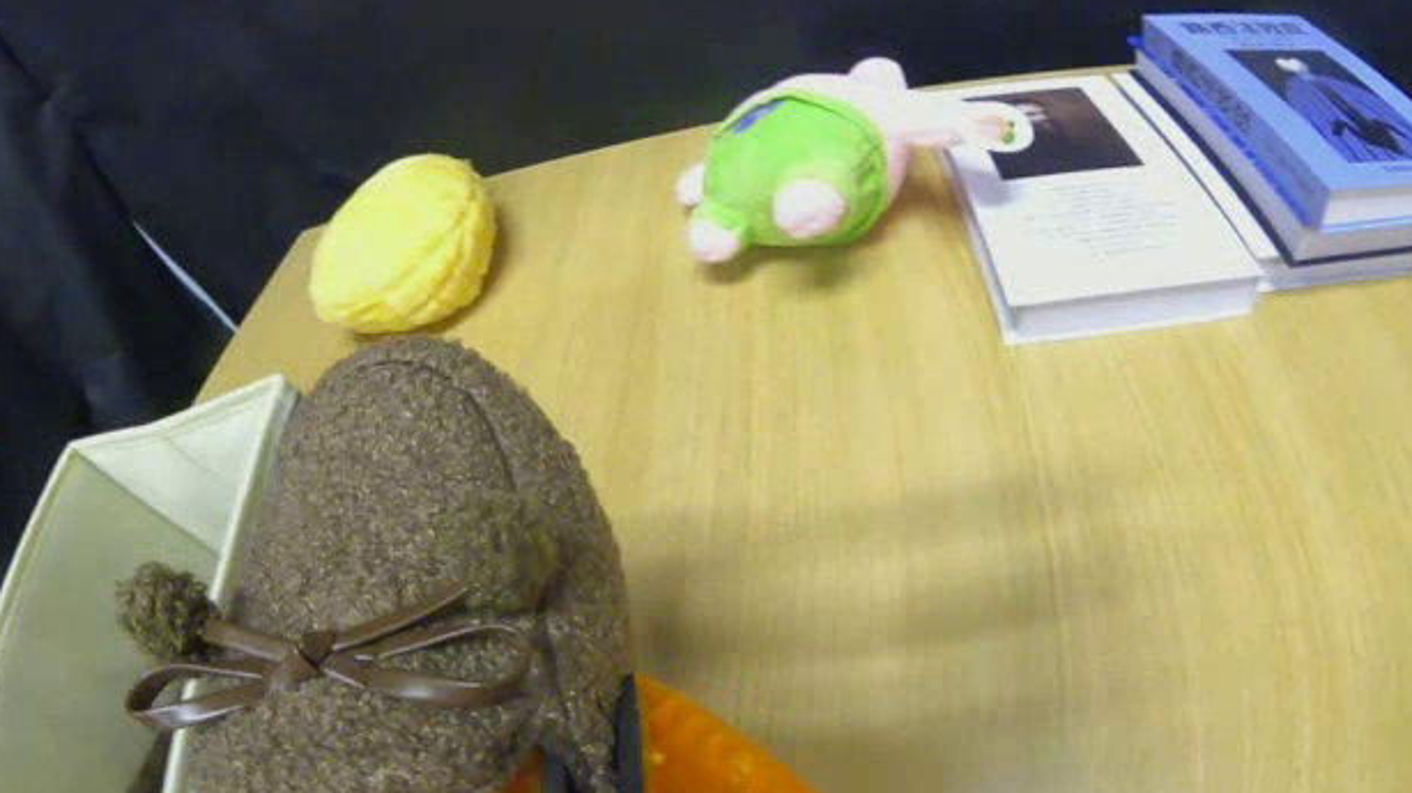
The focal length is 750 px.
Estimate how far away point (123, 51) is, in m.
0.767
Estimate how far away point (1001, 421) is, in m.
0.349
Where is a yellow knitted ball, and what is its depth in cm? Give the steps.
Pixel: (405, 242)
Edges: (318, 245), (495, 245)
Apparent size = 495 - 318 = 177 px
True size: about 14.1 cm
Depth = focal length * true size / apparent size = 750 * 14.1 / 177 = 59.7 cm
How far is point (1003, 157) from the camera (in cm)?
43.9
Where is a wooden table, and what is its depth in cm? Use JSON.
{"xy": [1127, 548], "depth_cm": 27.2}
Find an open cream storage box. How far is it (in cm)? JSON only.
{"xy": [70, 663], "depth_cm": 31.1}
